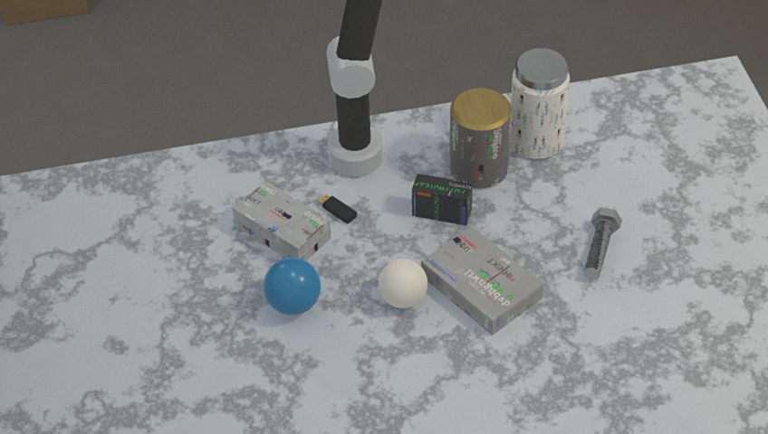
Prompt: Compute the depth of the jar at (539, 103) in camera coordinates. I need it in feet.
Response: 5.7

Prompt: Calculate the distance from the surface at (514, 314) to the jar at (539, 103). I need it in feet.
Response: 0.9

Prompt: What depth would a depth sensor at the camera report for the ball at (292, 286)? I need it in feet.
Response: 5.3

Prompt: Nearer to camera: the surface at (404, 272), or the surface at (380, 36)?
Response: surface at (404, 272)

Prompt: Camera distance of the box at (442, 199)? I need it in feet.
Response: 5.7

